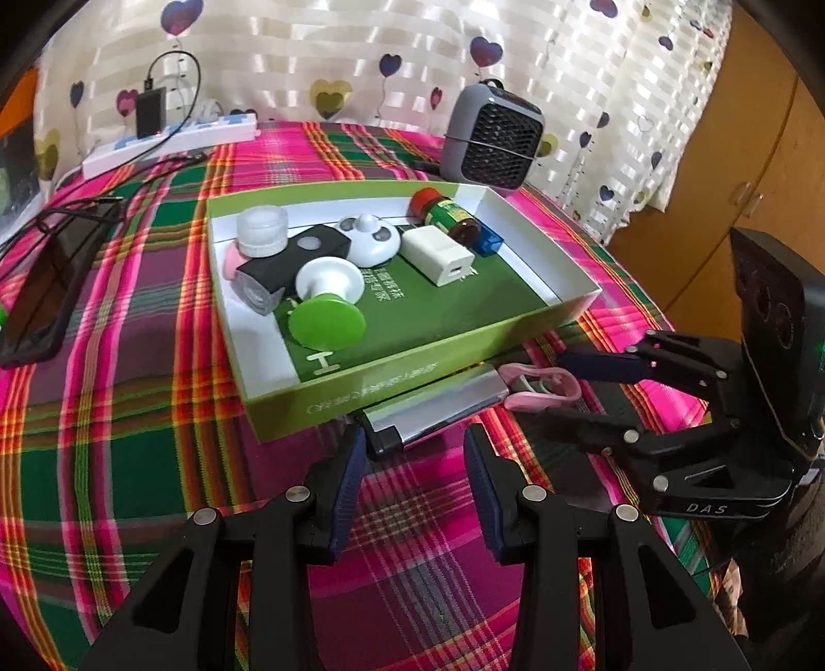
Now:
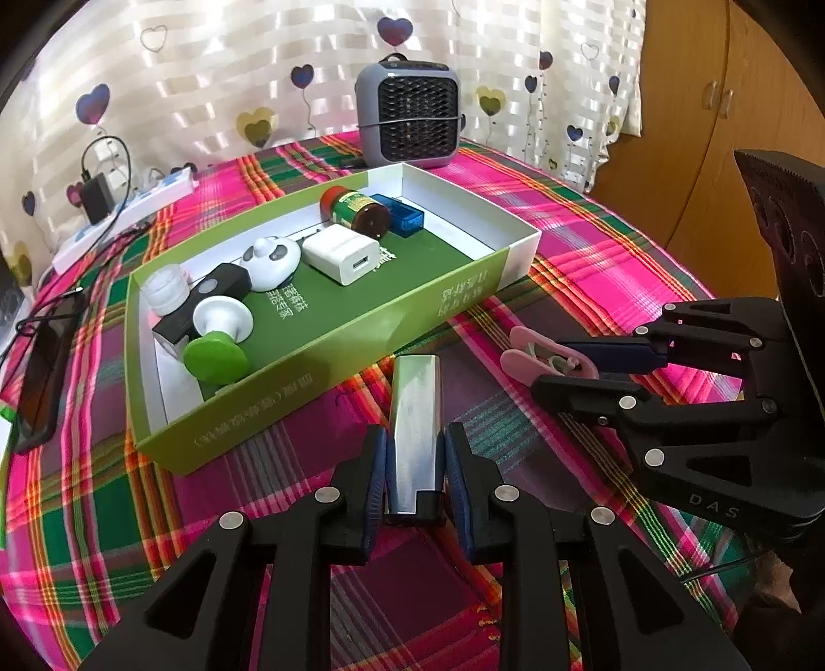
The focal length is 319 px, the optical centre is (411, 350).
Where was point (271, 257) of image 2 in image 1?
[374, 236]
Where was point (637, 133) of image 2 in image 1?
[662, 209]
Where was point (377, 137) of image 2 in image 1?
[462, 152]
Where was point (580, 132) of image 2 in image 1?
[611, 194]
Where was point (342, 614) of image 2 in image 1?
[436, 595]
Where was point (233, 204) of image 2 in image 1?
[305, 166]
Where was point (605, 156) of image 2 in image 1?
[625, 221]
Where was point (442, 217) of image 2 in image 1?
[512, 248]
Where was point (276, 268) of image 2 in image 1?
[376, 248]
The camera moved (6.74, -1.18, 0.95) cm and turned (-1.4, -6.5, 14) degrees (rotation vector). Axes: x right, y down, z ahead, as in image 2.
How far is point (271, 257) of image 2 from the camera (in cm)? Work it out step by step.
Match in image 1: (374, 236)
Lens distortion: too large to triangulate
Estimated depth ≈ 17.5 cm
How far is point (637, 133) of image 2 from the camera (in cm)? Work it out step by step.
Match in image 1: (662, 209)
Lens distortion: too large to triangulate
Estimated depth ≈ 58.3 cm
